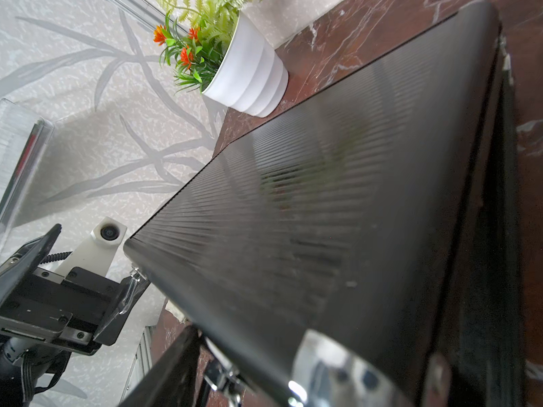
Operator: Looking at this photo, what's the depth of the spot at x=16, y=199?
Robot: The spot at x=16, y=199 has a depth from the camera of 42.6 cm.
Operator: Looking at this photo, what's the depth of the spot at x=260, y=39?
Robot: The spot at x=260, y=39 has a depth from the camera of 34.5 cm.
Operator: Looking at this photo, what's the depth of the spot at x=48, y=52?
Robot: The spot at x=48, y=52 has a depth from the camera of 46.6 cm.
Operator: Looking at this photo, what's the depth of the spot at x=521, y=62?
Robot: The spot at x=521, y=62 has a depth from the camera of 15.9 cm.
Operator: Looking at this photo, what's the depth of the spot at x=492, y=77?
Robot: The spot at x=492, y=77 has a depth from the camera of 9.6 cm.
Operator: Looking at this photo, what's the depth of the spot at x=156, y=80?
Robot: The spot at x=156, y=80 has a depth from the camera of 58.2 cm.
